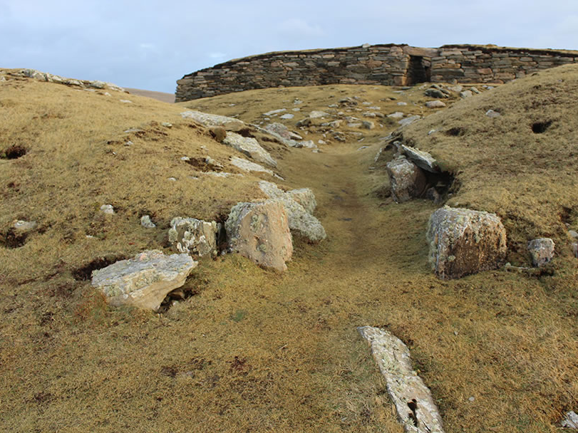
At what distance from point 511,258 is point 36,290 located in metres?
6.46

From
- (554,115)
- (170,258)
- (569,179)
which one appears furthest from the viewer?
(554,115)

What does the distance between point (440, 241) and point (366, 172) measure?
675cm

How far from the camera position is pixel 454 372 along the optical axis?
3993 mm

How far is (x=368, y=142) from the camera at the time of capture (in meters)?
16.7

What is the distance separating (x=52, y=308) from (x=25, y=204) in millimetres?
3189

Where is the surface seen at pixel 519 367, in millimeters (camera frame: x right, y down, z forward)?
(2362, 1550, 3923)

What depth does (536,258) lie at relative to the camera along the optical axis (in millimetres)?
5454

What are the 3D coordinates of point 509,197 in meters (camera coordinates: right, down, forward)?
(3.79, -0.32, 6.59)

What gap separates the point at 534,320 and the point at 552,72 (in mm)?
10887

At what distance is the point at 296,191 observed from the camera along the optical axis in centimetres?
876

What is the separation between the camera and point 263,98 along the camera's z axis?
2295 cm

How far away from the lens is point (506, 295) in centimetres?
506

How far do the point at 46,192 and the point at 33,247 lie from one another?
1752 mm

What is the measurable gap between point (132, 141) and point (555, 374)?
29.8ft

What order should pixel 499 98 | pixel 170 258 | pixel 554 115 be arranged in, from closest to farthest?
pixel 170 258 < pixel 554 115 < pixel 499 98

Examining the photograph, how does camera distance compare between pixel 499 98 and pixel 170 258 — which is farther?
pixel 499 98

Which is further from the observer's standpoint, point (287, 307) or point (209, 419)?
point (287, 307)

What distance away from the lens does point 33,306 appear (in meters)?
5.11

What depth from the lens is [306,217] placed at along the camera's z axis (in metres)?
7.70

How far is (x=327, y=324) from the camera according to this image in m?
4.94

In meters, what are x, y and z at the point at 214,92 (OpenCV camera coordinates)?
(-4.79, -8.12, 27.03)

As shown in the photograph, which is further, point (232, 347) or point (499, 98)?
point (499, 98)
